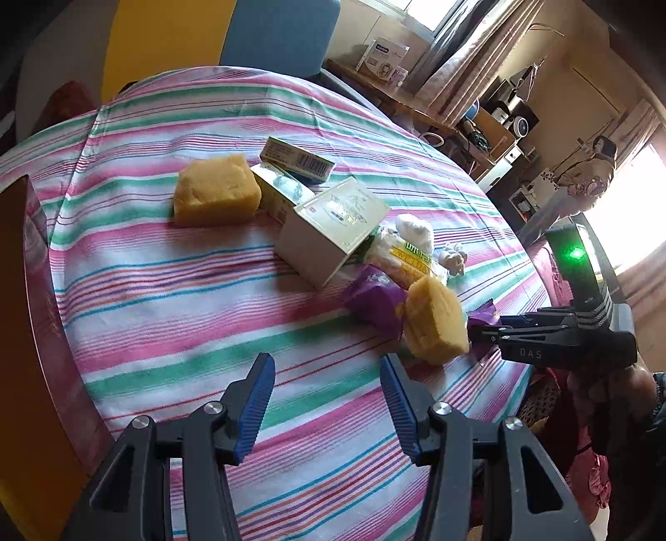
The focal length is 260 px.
Distance of the spot at (271,485) from the lens in millimetres? No need to be exact. Say it as you would aloud.
One hundred seventeen millimetres
depth from camera for the spot at (211,248)
(Unit: millimetres) No need to be exact. Say it as you would aloud.
One hundred eighty-seven millimetres
Give me the depth of the spot at (196,174). (Unit: millimetres) No need to be exact. Say it as you would aloud.
One hundred seventy-eight millimetres
The spot at (211,248) is how far from the spot at (196,174) in millimetres? No need to be exact. Say it as you would aloud.
Sixty-six millimetres
Find the depth of the spot at (273,305). (Unit: millimetres) No need to be exact. Say it as you would aloud.
One hundred eighty-five millimetres
How far back from the lens is the spot at (231,286) in millimetres? No need to be exact. Say it as you would aloud.
One hundred seventy-eight millimetres
Distance of the spot at (284,271) from the lens in millimetres? No need to be exact. Say it as you would aloud.
Two hundred five millimetres
